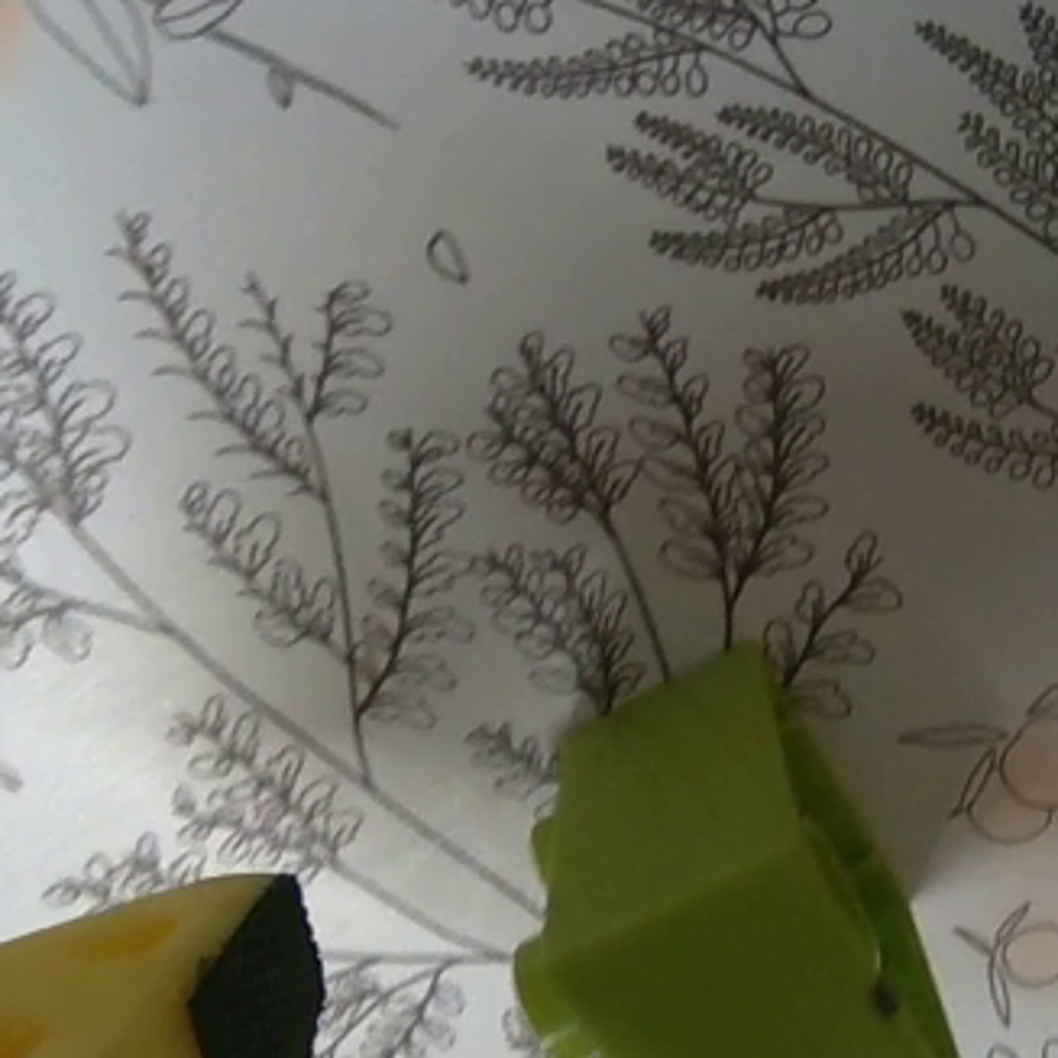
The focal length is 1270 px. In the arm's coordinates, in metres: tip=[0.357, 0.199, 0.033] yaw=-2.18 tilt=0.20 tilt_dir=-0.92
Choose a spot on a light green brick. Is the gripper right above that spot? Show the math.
Light green brick: pixel (745, 952)
Spot straight below the gripper: (721, 930)
Gap right in the image ≈ 0.001 m
Gap up in the image ≈ 0.006 m
Image right, in the arm's axes = (cos(yaw), sin(yaw)) = (cos(-2.18), sin(-2.18)) = (-0.572, -0.820)
Image up, in the arm's axes = (-sin(yaw), cos(yaw)) = (0.820, -0.572)
Move = gap right · image right + gap up · image up = 0.001 · (-0.572, -0.820) + 0.006 · (0.820, -0.572) = (0.004, -0.004) m
New position = tip + move = (0.357, 0.199) + (0.004, -0.004) = (0.361, 0.195) m
Distance to move = √(0.004² + (-0.004)²) = 0.006 m
Lined up (within 0.02 m)? 0.006 < 0.02, so yes
